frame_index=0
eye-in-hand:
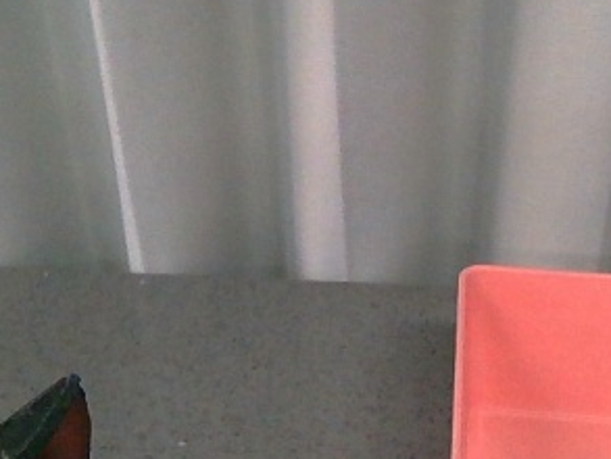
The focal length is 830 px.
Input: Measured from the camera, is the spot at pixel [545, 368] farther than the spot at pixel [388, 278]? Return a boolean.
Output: False
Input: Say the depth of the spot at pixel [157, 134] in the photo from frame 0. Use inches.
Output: 24.7
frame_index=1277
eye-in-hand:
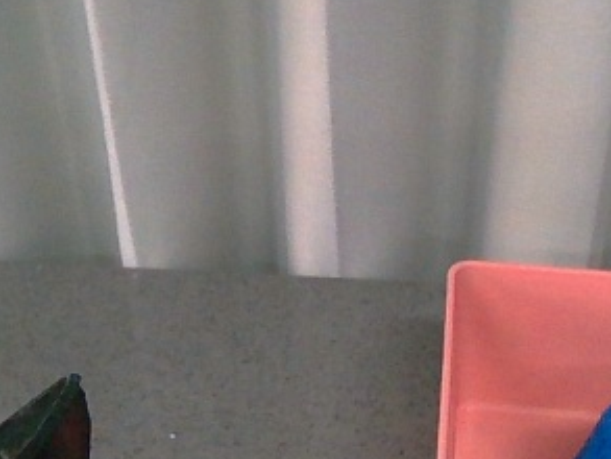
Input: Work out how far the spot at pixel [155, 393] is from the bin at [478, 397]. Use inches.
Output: 8.3
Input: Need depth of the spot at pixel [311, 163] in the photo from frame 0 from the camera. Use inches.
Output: 24.4
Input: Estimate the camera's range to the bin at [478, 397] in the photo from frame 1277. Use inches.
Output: 20.5
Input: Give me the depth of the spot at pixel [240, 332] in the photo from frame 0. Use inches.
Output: 24.2
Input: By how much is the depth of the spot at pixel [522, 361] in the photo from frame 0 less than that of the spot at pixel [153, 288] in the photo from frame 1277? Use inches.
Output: 6.3
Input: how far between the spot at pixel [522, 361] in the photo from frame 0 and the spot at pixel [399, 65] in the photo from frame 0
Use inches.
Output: 8.8
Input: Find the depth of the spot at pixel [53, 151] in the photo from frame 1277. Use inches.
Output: 27.2
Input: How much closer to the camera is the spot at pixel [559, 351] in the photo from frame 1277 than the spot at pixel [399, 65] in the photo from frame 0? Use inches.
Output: 3.3
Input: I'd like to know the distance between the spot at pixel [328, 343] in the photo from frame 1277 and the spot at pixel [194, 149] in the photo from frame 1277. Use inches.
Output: 7.3
